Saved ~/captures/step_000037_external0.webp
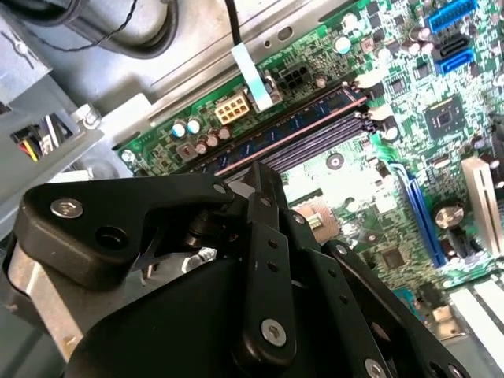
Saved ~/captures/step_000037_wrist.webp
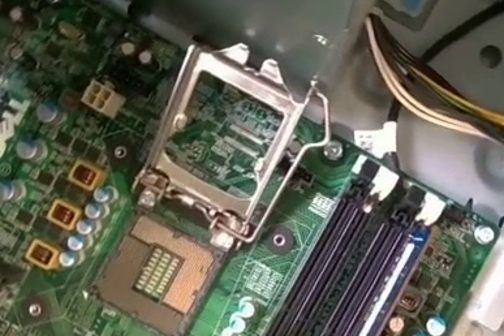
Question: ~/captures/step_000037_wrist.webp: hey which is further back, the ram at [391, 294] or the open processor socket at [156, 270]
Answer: the open processor socket

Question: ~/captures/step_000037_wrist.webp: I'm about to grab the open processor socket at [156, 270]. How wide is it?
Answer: 41 mm

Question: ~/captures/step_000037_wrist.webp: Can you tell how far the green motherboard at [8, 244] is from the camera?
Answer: 213 mm

